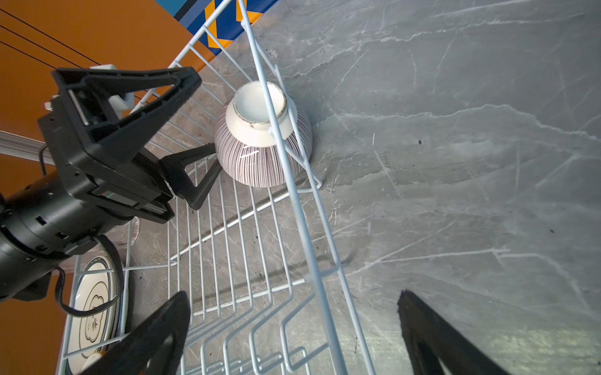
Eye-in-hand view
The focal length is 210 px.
| depth at the point at <475, 112> | 0.174 meters |
| distance camera to the point at <359, 350> | 0.180 meters |
| depth order the point at <299, 74> vs the point at <185, 32> - farther | the point at <185, 32> |
